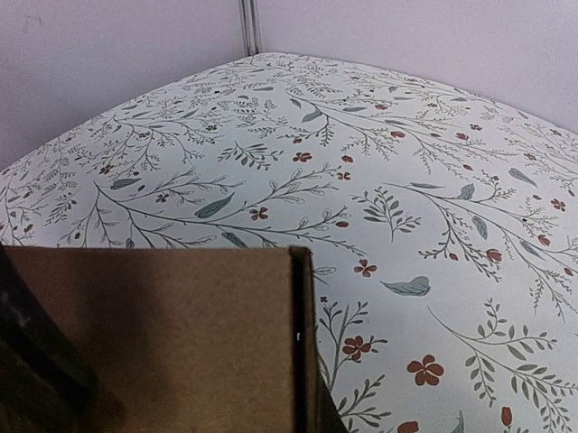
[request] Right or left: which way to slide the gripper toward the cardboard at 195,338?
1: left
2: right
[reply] 1
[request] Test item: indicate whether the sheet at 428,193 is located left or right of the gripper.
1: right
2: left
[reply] 1
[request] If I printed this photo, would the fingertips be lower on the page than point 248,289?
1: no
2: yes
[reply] 2
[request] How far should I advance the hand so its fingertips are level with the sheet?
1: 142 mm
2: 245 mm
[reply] 1
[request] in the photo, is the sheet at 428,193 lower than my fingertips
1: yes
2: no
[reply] 2
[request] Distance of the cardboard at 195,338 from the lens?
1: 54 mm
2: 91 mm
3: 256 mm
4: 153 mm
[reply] 1
